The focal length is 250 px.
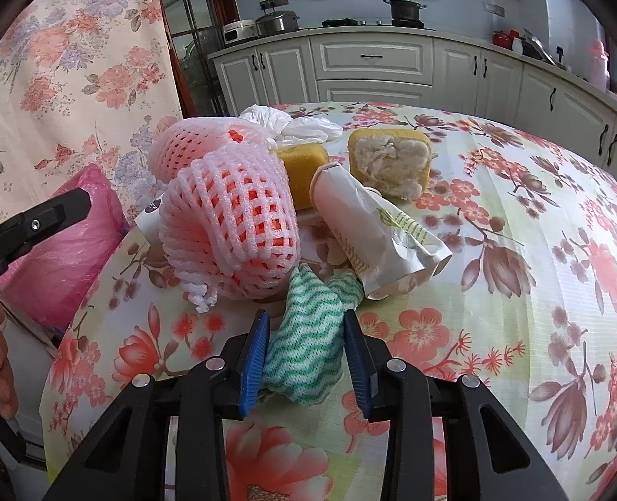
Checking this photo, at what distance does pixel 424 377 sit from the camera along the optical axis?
67 millimetres

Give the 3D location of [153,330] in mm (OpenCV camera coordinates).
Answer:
(-113, 58, 151)

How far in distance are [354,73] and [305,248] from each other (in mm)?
1535

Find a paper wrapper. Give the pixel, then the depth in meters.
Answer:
(374, 240), 0.122 meters

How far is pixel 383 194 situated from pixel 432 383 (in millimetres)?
156

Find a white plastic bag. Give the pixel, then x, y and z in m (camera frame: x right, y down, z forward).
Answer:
(292,123), at (-0.017, -0.141, 0.252)

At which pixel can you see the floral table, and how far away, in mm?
(508, 313), 117 mm

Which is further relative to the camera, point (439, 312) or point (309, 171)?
point (309, 171)

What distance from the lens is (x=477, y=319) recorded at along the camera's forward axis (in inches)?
4.72

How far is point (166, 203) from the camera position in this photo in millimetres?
120

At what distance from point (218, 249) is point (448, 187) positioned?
19.8 centimetres

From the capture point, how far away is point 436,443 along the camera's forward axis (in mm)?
83

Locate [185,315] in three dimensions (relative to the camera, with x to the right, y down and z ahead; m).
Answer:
(-0.086, 0.045, 0.156)

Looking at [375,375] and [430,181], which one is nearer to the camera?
[375,375]

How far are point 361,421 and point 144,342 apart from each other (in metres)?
0.154

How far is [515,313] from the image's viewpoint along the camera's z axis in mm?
115

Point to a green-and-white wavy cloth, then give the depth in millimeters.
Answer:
[305, 350], 99 millimeters

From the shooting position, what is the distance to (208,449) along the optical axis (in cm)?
4.1

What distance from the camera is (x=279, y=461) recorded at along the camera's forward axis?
0.091 meters

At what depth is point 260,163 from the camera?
128 millimetres

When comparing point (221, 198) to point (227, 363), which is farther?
point (221, 198)
